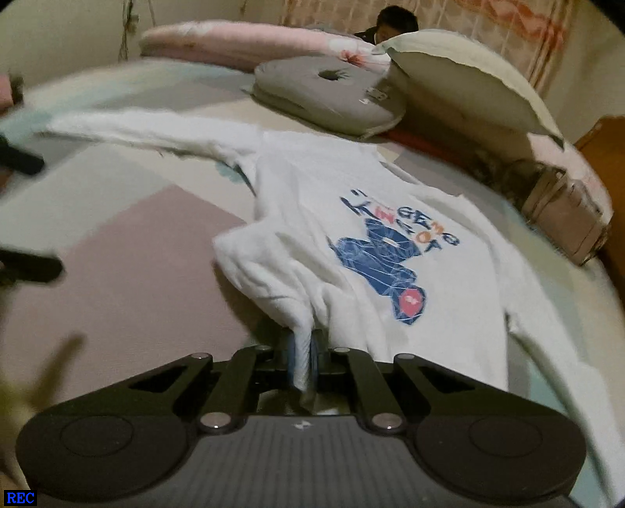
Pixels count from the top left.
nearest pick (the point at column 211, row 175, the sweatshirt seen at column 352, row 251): the sweatshirt seen at column 352, row 251
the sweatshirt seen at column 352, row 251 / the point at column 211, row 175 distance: 0.174 m
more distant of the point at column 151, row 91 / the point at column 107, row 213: the point at column 151, row 91
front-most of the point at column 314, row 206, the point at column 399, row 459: the point at column 399, row 459
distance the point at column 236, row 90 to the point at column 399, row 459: 0.728 m
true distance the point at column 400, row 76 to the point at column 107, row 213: 0.683 m
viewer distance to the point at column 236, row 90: 0.583 m
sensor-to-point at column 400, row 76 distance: 0.568 m
